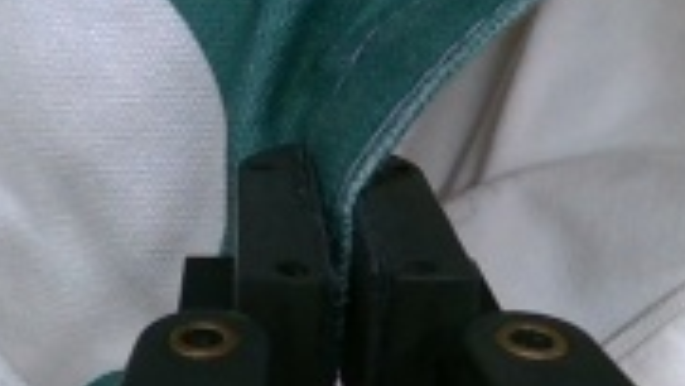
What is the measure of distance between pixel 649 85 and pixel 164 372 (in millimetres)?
184

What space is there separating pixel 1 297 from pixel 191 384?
134mm

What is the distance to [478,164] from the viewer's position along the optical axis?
21.8 cm

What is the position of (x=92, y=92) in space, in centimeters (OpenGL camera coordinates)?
(-5.3, 2.1, -17.1)

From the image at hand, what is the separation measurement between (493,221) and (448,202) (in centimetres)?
1.2

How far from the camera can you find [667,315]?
0.195 meters

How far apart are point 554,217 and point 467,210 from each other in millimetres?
21

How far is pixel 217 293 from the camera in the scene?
8.8 cm

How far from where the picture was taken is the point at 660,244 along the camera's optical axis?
19.7 cm

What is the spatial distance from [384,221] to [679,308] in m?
0.132

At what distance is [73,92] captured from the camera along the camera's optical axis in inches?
6.74

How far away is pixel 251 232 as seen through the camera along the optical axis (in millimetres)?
87

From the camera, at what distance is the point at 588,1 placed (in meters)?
0.224

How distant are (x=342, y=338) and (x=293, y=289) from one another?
0.041ft

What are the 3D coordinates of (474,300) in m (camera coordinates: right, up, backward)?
(0.012, -0.010, -0.079)

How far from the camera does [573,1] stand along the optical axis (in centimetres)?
22.4

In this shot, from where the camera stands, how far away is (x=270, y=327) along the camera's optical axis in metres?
0.080

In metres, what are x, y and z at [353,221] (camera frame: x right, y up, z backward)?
(0.001, -0.003, -0.091)
